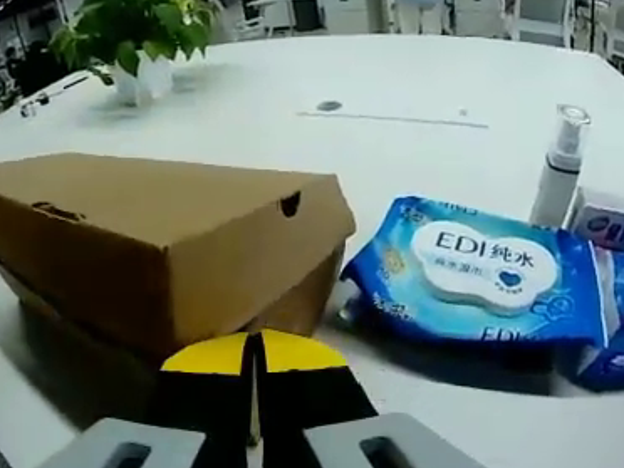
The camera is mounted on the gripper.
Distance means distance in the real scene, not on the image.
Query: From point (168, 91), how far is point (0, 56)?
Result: around 592.0 centimeters
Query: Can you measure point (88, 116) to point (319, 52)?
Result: around 61.3 centimeters
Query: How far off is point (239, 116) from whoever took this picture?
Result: around 54.8 centimeters
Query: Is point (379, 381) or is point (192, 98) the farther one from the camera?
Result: point (192, 98)
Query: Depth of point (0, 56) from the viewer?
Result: around 349.8 centimeters
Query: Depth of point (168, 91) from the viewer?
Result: around 73.2 centimeters
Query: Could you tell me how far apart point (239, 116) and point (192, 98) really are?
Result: around 19.3 centimeters
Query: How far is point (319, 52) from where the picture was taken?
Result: around 81.1 centimeters
